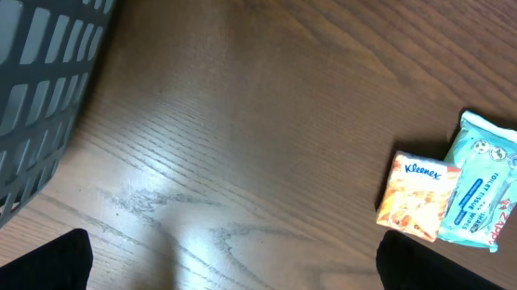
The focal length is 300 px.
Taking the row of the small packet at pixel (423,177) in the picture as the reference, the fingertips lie below it.
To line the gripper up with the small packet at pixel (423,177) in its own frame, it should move 0.179m right and 0.082m down.
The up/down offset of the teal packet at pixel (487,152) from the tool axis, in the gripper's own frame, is 0.063m down.
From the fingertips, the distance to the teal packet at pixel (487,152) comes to 0.307m.
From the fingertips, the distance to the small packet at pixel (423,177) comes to 0.258m.
